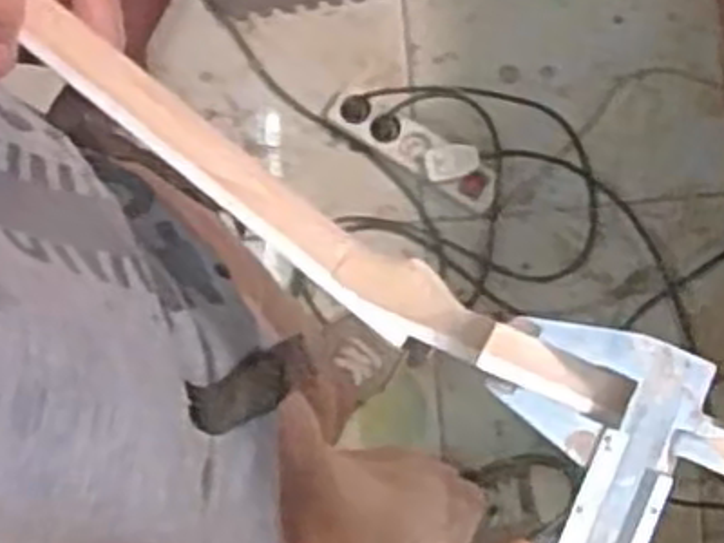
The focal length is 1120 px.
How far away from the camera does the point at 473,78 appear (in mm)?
1391

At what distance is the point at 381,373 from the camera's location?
1.334 meters

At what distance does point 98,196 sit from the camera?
417mm

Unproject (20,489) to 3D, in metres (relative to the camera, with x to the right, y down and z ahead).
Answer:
(-0.090, 0.057, 0.331)

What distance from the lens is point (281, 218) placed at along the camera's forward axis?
16.76 inches

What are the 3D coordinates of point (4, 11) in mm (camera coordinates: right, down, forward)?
(-137, -103, 457)

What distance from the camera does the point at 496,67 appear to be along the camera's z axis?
1389 mm

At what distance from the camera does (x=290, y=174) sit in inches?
55.13

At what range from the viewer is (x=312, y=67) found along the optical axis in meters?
1.403

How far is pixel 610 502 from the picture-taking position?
1.172 ft

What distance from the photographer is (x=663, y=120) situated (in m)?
1.355

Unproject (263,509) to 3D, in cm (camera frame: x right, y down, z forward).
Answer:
(-3.8, 9.9, 50.0)
